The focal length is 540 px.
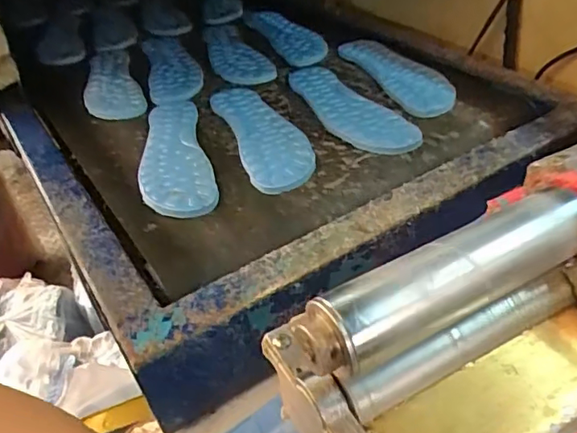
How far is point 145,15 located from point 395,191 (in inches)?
26.70

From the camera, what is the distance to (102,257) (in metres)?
0.508

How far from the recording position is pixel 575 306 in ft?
1.004

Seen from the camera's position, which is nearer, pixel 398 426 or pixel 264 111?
pixel 398 426

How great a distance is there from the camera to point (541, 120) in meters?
0.641

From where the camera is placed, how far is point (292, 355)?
0.289 meters

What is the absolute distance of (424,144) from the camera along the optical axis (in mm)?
631

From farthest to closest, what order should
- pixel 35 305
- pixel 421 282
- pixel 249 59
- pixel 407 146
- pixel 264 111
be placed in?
pixel 35 305
pixel 249 59
pixel 264 111
pixel 407 146
pixel 421 282

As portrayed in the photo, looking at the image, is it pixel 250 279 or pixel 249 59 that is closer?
pixel 250 279

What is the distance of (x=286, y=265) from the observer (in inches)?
18.85

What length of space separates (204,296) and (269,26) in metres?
0.593

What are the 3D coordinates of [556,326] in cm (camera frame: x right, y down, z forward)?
(14.7, 6.0, 29.8)

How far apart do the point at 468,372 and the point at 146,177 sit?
0.424m

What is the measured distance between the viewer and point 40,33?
89.3 cm

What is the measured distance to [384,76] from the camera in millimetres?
734

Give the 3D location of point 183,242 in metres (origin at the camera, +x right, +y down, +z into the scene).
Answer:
(-0.101, 0.025, 0.523)

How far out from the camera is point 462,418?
25.7 centimetres

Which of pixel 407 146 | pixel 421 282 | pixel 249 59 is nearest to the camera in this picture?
pixel 421 282

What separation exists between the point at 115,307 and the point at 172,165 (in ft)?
0.678

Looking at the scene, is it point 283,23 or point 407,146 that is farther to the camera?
point 283,23

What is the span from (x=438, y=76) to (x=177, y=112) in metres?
0.350

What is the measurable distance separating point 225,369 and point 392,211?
8.36 inches

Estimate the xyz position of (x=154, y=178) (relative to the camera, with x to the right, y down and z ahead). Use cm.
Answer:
(-14.5, -4.2, 59.2)
